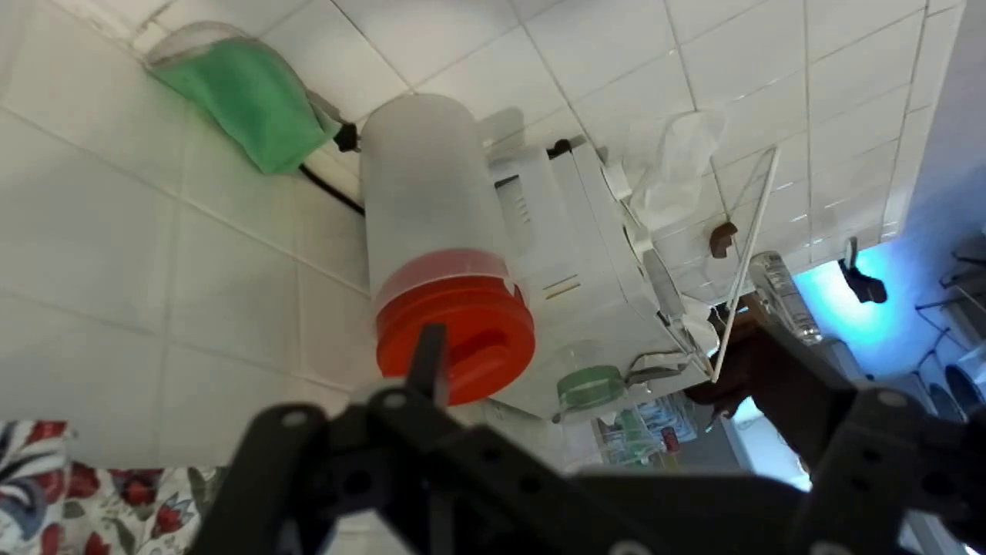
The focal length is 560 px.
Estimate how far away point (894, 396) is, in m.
0.116
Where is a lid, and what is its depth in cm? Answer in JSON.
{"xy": [467, 303], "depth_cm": 38.4}
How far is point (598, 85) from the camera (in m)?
0.529
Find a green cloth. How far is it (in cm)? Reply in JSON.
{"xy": [234, 78], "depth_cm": 42.2}
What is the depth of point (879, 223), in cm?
90.7
